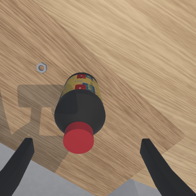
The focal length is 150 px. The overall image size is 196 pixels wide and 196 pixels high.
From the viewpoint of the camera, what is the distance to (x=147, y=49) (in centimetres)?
26.7

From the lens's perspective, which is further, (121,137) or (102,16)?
(121,137)

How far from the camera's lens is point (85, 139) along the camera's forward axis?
0.465 ft

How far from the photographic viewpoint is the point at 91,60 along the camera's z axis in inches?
10.40

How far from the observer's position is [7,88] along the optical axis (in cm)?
27.0

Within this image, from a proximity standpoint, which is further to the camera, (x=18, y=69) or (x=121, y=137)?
(x=121, y=137)

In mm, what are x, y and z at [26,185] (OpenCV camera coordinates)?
(-799, 972, 1579)

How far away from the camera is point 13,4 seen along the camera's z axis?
22.0 cm

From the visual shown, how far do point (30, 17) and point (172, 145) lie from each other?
0.39 m

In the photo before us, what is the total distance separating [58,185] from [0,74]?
5.596 ft

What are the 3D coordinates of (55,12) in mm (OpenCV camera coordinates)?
(-68, -136, 231)

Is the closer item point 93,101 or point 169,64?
point 93,101

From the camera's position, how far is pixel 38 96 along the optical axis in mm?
282

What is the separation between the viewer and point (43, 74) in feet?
0.87

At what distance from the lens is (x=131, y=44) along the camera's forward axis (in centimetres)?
26.1

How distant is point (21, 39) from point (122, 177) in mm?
387

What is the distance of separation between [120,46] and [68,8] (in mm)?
104
